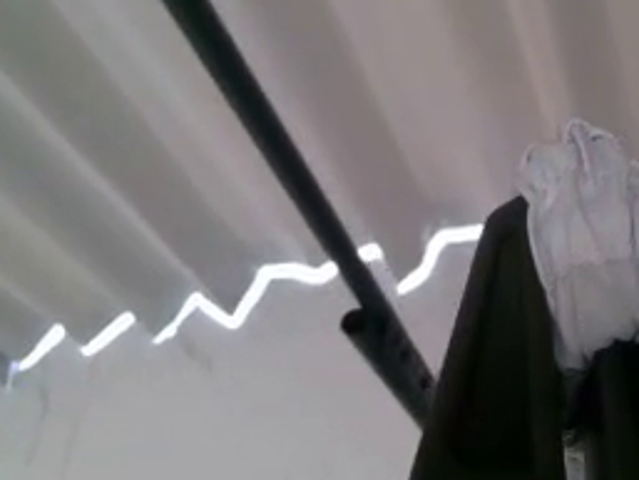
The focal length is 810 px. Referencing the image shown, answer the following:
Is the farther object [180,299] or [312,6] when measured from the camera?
[180,299]

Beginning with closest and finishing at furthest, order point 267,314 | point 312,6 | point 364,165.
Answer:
1. point 312,6
2. point 364,165
3. point 267,314

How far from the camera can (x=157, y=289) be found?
1730 mm

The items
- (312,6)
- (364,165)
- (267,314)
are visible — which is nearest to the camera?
(312,6)

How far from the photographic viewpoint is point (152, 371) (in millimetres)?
1731

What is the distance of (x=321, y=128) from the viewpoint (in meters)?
1.378

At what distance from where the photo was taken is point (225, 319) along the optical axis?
1737 millimetres

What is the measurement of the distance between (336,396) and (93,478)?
0.492 m

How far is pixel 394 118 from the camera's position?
4.537ft

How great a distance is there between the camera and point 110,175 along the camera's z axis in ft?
4.895

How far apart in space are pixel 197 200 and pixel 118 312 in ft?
1.190

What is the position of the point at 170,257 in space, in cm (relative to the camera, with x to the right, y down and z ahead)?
(-27.6, 3.4, 164.8)

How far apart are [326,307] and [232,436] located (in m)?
0.302

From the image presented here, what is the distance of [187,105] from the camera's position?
1395 mm

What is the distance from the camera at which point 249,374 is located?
1.624 m

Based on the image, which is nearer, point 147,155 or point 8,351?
point 147,155

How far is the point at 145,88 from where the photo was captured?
137.3 centimetres

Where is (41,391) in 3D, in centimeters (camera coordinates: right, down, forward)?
(-56.5, 31.7, 182.8)

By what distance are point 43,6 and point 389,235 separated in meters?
0.681

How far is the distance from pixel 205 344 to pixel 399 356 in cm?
110.5

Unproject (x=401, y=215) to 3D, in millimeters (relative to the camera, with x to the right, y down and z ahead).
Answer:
(159, -47, 1535)

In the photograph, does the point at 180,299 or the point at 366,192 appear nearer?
the point at 366,192

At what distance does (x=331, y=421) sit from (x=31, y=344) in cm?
75.4
